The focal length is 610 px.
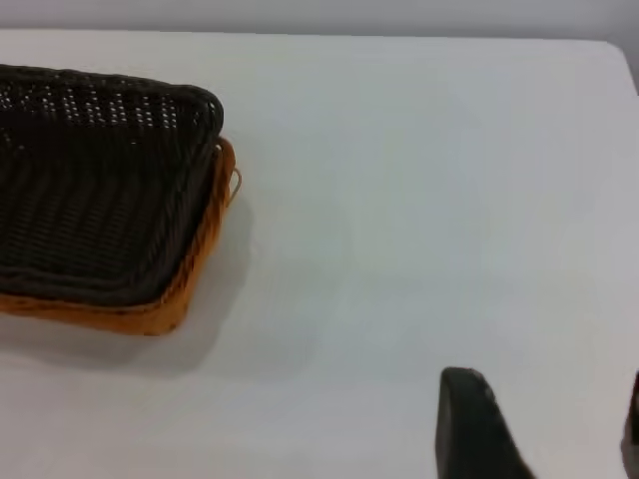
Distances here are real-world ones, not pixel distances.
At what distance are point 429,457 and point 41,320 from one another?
1.185 feet

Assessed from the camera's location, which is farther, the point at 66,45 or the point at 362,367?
the point at 66,45

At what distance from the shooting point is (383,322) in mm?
547

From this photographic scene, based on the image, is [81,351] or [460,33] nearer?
[81,351]

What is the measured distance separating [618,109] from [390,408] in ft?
1.420

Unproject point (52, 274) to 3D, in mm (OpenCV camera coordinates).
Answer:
(-199, 23, 466)

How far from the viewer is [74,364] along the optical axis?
53.4cm

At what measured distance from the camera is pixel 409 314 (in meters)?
0.551

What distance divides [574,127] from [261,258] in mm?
372

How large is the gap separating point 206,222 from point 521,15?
49.9 centimetres

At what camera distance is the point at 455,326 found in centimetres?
54.4

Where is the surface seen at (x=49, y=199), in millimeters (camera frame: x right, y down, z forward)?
(-260, -45, 601)

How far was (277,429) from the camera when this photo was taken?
0.499 m

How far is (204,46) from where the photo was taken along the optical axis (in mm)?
756

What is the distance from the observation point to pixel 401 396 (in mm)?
511

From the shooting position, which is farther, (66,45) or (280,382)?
(66,45)

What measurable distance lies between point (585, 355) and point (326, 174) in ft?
0.984

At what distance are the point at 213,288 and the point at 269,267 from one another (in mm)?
56

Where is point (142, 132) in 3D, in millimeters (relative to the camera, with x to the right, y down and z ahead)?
(-163, -107, 581)

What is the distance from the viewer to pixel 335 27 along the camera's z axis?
0.785m

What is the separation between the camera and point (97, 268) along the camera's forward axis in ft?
1.813
